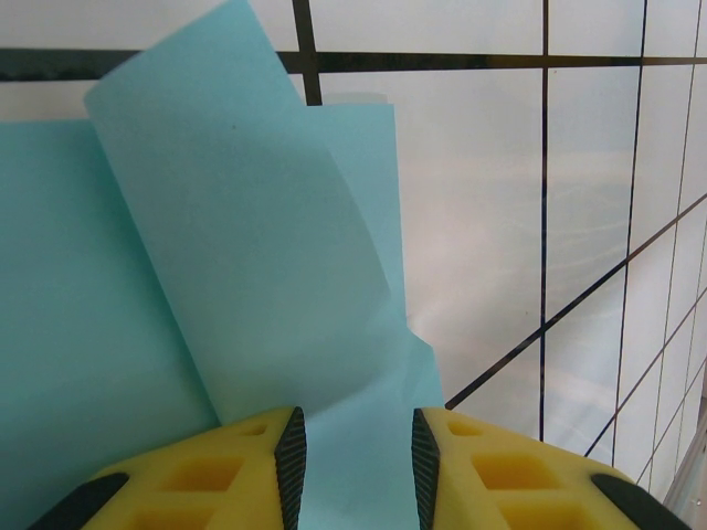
* **the paper at pixel (254,254) depth estimate:** 80 millimeters.
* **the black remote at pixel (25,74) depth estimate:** Black remote not visible.
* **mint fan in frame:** 0.
